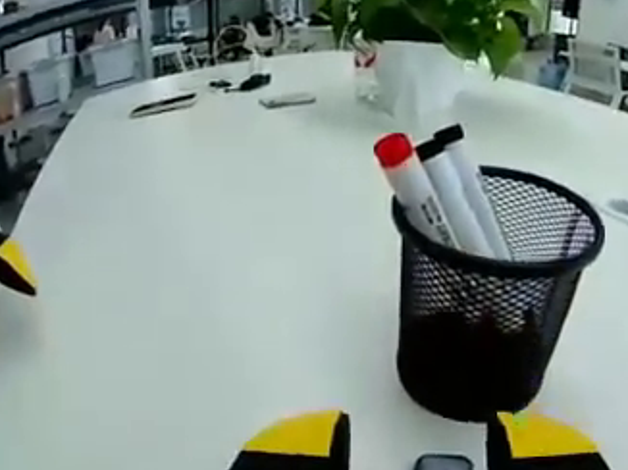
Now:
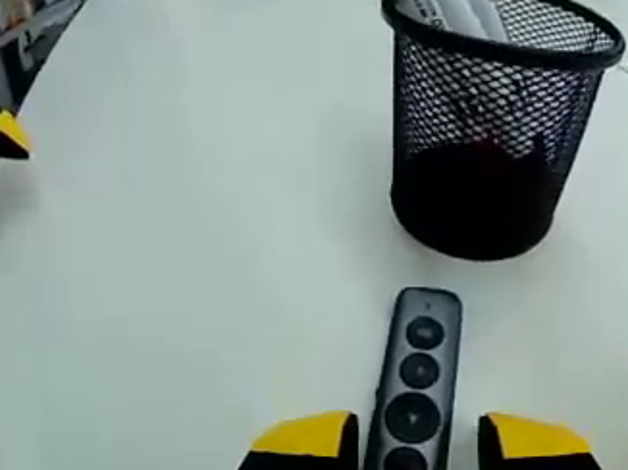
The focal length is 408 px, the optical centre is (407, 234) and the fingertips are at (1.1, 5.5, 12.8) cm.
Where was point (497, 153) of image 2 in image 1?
[494, 330]
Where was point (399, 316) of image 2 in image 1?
out of view
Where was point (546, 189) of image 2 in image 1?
[537, 361]
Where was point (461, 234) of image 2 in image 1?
[461, 399]
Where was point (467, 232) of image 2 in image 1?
[468, 398]
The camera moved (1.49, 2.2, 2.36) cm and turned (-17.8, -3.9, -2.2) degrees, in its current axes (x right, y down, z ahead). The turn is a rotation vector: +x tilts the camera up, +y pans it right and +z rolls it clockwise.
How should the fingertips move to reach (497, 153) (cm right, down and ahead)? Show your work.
Match in image 1: (494, 330)
Lens distortion: too large to triangulate
Depth ≈ 13.3 cm
Right of the camera = (x - centre x) * depth / focal length = (497 - 407) * 13.3 / 408 = 2.9 cm
Down from the camera = (y - centre y) * depth / focal length = (153 - 234) * 13.3 / 408 = -2.6 cm
Offset = (right, down, depth) - fingertips = (2.9, -2.6, 13.3) - (1.1, 5.5, 12.8) = (1.8, -8.1, 0.5) cm
Between the fingers? no
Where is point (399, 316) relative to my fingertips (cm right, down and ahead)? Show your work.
Match in image 1: out of view, so can't triangulate
Depth ≈ 14.0 cm
Right of the camera = (x - centre x) * depth / focal length = (399 - 407) * 14.0 / 408 = -0.3 cm
Down from the camera = (y - centre y) * depth / focal length = (316 - 234) * 14.0 / 408 = 2.8 cm
Offset = (right, down, depth) - fingertips = (-0.3, 2.8, 14.0) - (1.1, 5.5, 12.8) = (-1.4, -2.7, 1.2) cm
Between the fingers? no
